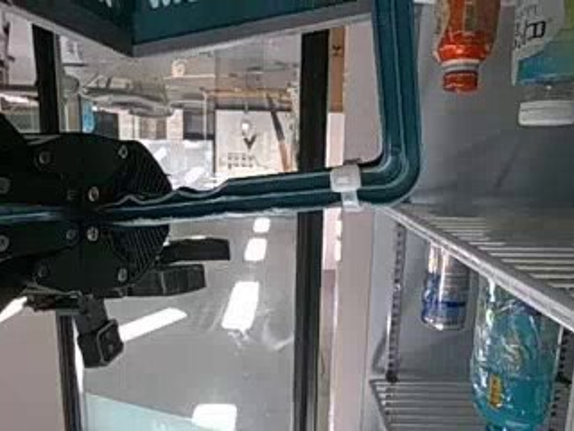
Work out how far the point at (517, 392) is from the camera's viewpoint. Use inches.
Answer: About 12.7 in
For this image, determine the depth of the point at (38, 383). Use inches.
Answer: About 60.7 in
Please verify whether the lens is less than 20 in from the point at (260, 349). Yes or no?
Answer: No
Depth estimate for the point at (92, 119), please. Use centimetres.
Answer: About 70.9 cm
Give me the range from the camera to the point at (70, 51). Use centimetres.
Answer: About 69.7 cm
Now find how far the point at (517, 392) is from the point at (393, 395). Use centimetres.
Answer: About 30.2 cm
